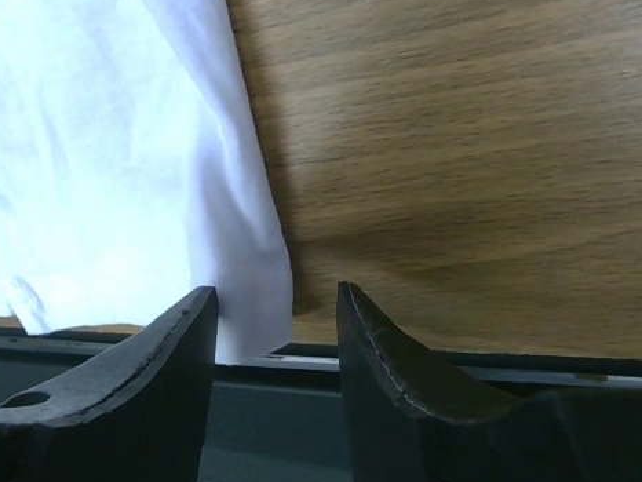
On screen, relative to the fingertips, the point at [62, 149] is higher.
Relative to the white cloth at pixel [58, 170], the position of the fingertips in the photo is lower.
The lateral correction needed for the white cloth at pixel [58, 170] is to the left.
